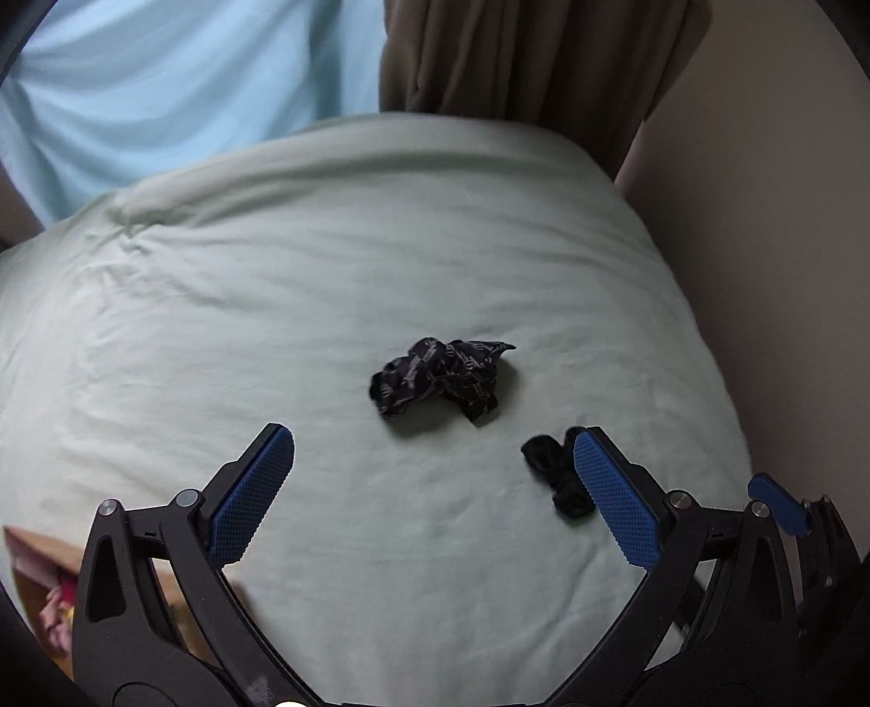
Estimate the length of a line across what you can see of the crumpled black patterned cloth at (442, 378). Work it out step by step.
Physical size ≈ 10.8 cm
Edges: (372, 375), (496, 382)
Apparent size = sqrt((496 - 372)^2 + (382 - 375)^2) = 124 px
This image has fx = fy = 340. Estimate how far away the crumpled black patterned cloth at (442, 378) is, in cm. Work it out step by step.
Depth = focal length * physical size / apparent size = 340 * 10.8 / 124 = 29.6 cm
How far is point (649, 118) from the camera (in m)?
0.525
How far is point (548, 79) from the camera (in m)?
0.499
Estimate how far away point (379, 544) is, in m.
0.235
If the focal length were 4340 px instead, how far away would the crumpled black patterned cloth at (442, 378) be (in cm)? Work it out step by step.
Depth = focal length * physical size / apparent size = 4340 * 10.8 / 124 = 378.0 cm
